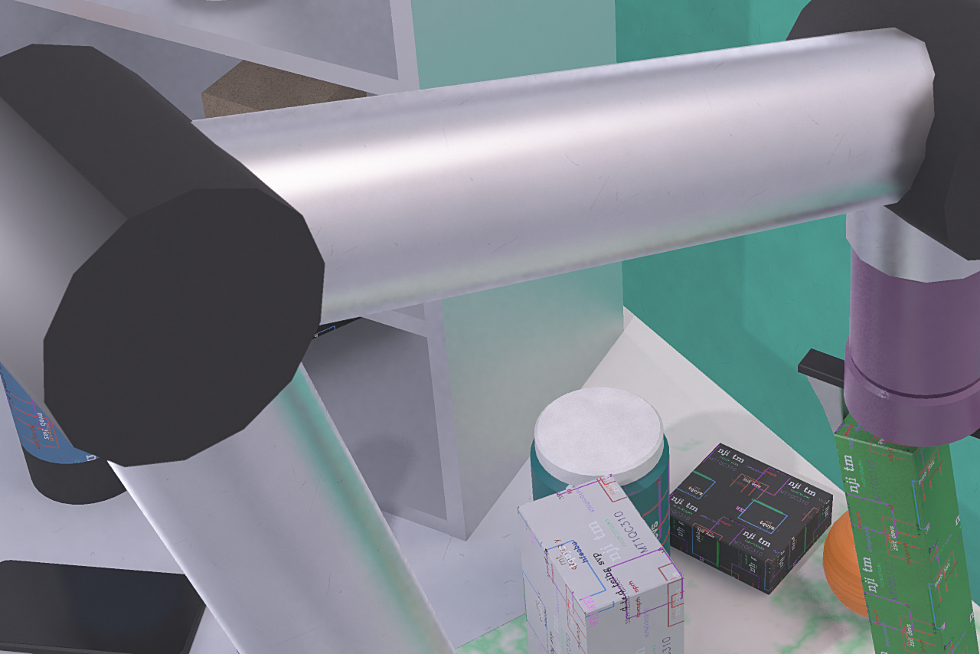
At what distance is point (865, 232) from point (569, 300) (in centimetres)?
50.1

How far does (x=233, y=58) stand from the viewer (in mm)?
1474

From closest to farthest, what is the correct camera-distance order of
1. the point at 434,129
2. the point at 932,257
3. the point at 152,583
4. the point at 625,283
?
the point at 434,129 < the point at 932,257 < the point at 152,583 < the point at 625,283

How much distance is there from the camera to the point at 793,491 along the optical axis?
131.9 cm

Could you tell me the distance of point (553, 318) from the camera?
4.496 ft

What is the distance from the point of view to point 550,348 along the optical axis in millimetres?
1381

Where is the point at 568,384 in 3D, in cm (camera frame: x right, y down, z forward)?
(5.6, 4.1, 142.9)

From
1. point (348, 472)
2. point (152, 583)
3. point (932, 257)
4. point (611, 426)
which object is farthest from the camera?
point (152, 583)

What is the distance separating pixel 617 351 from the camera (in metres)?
1.483

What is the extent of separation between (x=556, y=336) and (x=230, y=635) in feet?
2.106

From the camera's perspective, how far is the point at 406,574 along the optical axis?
784 millimetres

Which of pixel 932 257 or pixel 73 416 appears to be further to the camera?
pixel 932 257

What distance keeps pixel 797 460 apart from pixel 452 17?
441mm

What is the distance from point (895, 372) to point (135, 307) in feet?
1.526

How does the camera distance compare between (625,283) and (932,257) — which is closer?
(932,257)

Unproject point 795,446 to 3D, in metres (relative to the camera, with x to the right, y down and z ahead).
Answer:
(0.279, 0.109, 1.814)

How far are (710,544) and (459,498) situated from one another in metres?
0.168

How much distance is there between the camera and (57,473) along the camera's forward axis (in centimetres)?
137.6

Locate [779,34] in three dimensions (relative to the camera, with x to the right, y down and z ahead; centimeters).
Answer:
(22.9, -23.1, 157.5)

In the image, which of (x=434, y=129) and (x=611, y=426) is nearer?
(x=434, y=129)

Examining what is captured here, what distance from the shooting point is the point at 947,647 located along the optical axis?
1086 millimetres

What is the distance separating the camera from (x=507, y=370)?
52.19 inches

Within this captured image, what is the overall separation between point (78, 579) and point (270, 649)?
0.605m
